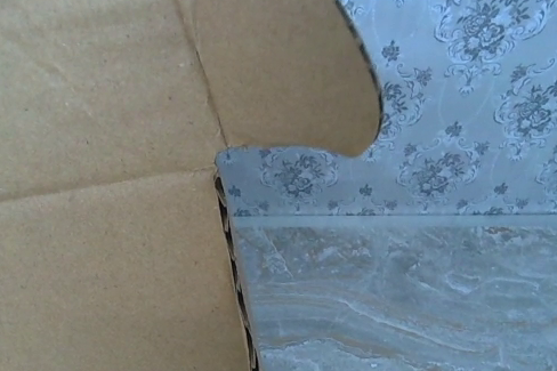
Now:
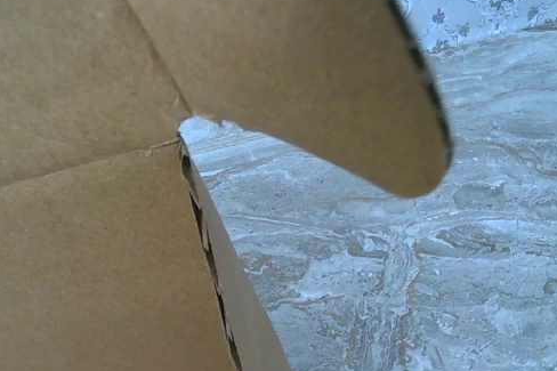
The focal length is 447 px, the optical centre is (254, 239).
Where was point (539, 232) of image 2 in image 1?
out of view
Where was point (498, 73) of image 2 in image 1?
[556, 285]
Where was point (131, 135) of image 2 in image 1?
moved
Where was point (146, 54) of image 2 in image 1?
moved
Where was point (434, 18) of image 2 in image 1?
[496, 190]
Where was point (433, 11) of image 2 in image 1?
[497, 184]
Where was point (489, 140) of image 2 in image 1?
out of view
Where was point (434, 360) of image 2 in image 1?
out of view
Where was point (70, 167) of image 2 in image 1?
moved
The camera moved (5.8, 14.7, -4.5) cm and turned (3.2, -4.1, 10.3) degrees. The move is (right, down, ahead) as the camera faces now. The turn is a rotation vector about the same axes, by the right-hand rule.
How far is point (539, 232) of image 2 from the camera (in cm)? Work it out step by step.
Match in image 1: out of view, so can't triangulate
Depth ≈ 26.3 cm
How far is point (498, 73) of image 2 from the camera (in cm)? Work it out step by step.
Match in image 1: (556, 285)
Lens distortion: small
With the camera's turn undone = (556, 285) rotated by (-3.2, 4.1, -10.3) degrees = (612, 252)
Parallax in y = 252 - 73 = 179 px
Pixels from centre = 252 - 239 = 13 px
Depth = (focal length * move down - pixels from centre * move ahead) / parallax = (447 * 14.7 - 13 * (-4.5)) / 179 = (6570.9 - (-58.5)) / 179 = 6629.4 / 179 = 37.0 cm
